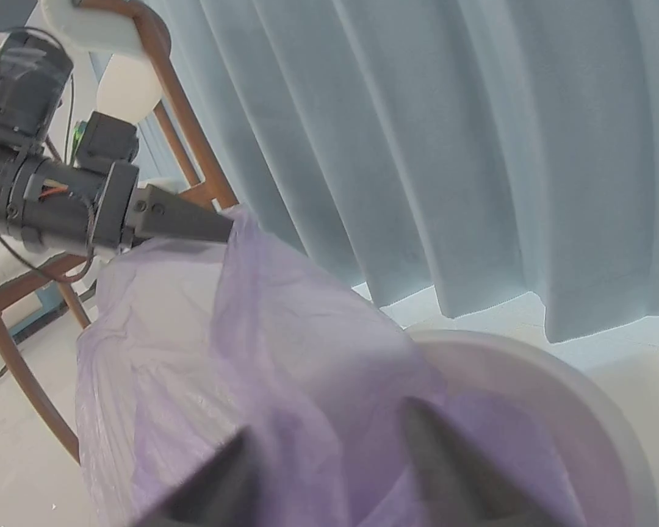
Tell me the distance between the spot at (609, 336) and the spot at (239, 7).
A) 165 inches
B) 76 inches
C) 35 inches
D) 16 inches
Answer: C)
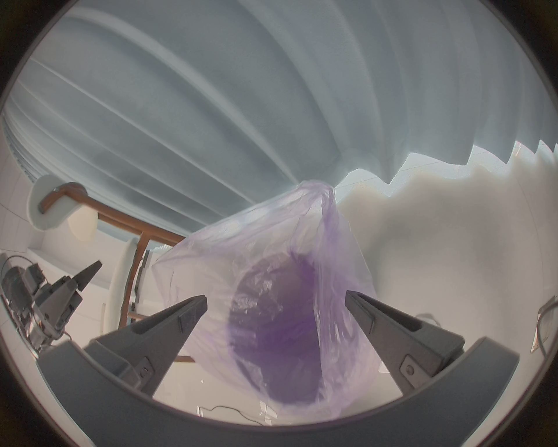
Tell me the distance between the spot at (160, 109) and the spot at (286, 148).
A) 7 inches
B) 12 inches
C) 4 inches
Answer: B)
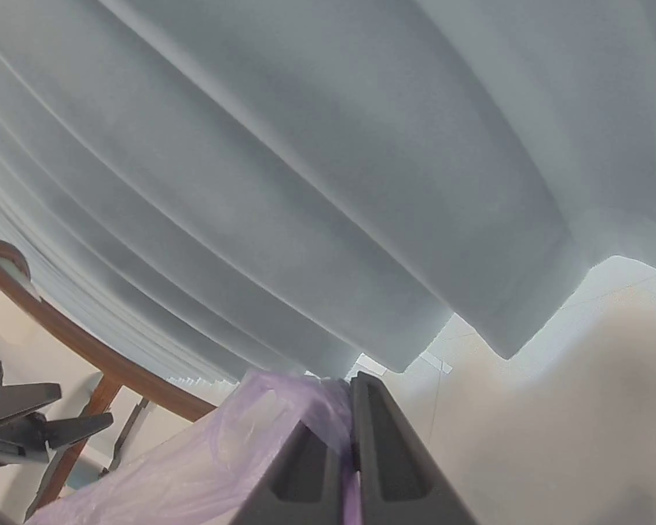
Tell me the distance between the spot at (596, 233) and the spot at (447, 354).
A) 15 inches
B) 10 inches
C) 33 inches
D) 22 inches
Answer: B)
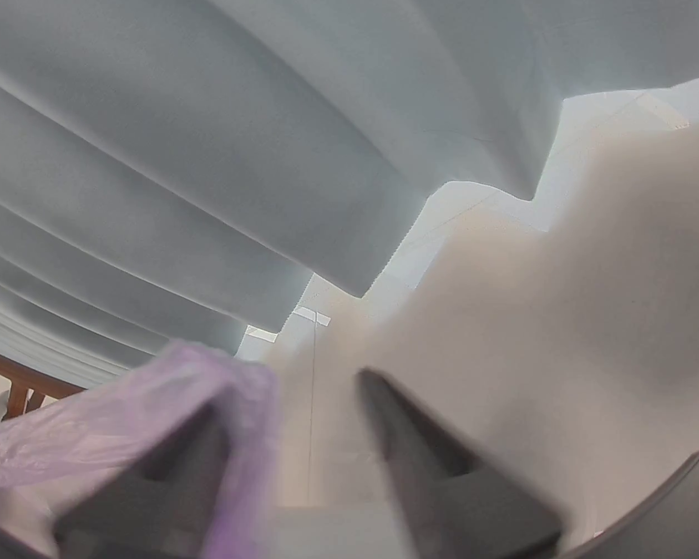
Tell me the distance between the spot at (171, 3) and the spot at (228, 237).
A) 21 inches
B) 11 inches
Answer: B)
